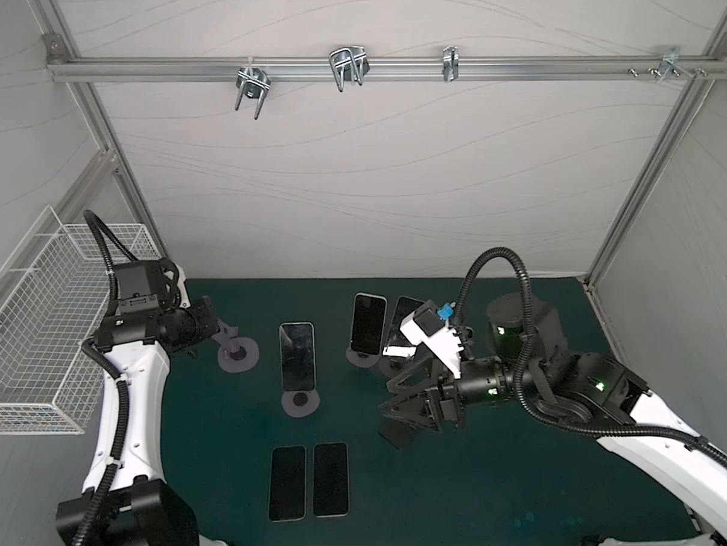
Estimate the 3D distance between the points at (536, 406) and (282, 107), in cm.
75.7
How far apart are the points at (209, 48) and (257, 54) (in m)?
0.091
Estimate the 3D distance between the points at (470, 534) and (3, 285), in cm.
88.8
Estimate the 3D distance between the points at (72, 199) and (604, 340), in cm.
122.9
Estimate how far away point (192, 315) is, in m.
0.699
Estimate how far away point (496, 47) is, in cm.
81.1
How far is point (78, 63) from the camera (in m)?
0.815
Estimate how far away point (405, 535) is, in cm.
83.2
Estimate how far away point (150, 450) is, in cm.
45.1
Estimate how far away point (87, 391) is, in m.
0.612
